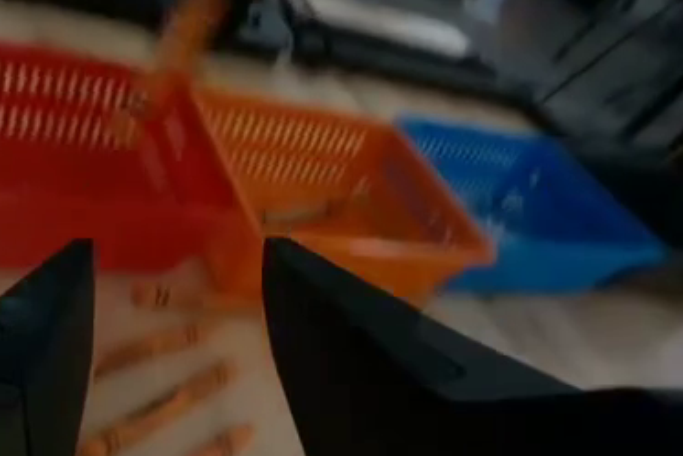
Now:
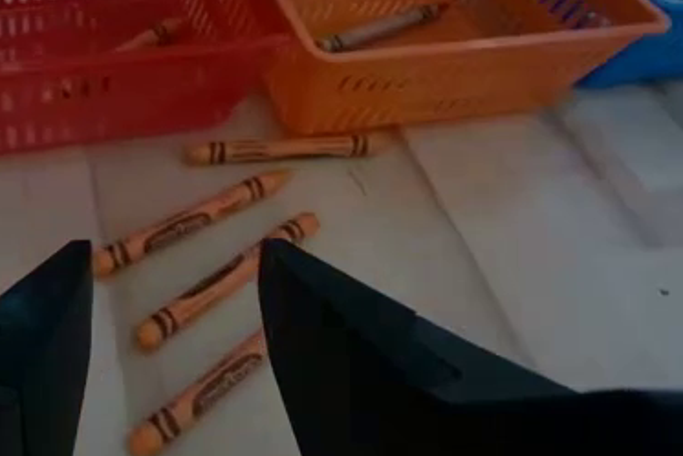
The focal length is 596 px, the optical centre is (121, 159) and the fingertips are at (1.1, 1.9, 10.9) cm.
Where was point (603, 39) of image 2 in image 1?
[452, 254]
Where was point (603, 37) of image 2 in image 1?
[452, 252]
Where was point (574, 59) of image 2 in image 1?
[433, 266]
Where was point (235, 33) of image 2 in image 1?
[189, 199]
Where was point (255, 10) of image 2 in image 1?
[206, 183]
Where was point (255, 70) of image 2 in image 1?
[200, 234]
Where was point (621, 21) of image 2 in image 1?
[465, 241]
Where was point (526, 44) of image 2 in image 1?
[400, 247]
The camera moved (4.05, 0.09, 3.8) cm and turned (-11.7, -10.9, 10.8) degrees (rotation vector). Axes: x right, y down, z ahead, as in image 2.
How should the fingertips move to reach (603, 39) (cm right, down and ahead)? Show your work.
Match in image 1: (452, 254)
Lens distortion: small, but the parallax is too slight for a reliable depth
Depth ≈ 22.4 cm
Right of the camera ≈ 18.4 cm
Down from the camera ≈ -4.6 cm
Offset = (right, down, depth) − fingertips = (18.4, -4.6, 22.4) − (1.1, 1.9, 10.9) = (17.3, -6.5, 11.5) cm
Would the fingertips close on that exact spot? no
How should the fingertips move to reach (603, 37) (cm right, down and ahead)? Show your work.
Match in image 1: (452, 252)
Lens distortion: small, but the parallax is too slight for a reliable depth
Depth ≈ 22.2 cm
Right of the camera ≈ 18.2 cm
Down from the camera ≈ -4.6 cm
Offset = (right, down, depth) − fingertips = (18.2, -4.6, 22.2) − (1.1, 1.9, 10.9) = (17.1, -6.5, 11.3) cm
Would the fingertips close on that exact spot? no
